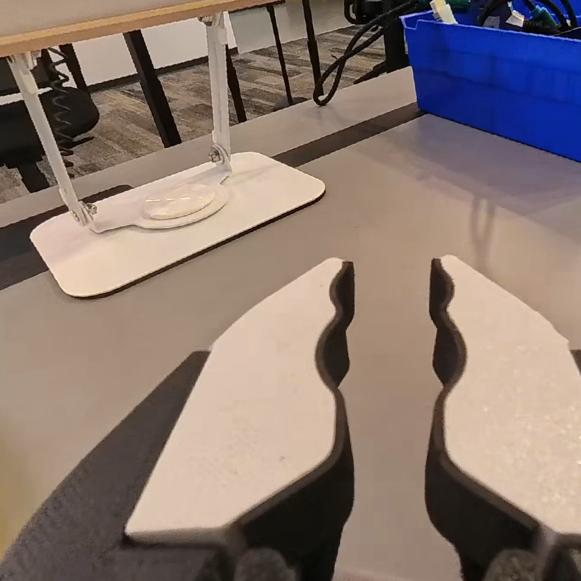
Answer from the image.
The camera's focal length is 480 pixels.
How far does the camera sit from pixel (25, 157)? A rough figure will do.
171 cm

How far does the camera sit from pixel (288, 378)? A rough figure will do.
9 cm

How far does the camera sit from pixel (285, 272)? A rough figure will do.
36 cm

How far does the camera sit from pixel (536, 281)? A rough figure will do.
28 cm

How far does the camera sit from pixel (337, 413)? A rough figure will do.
8 cm

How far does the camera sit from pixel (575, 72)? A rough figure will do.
36 cm

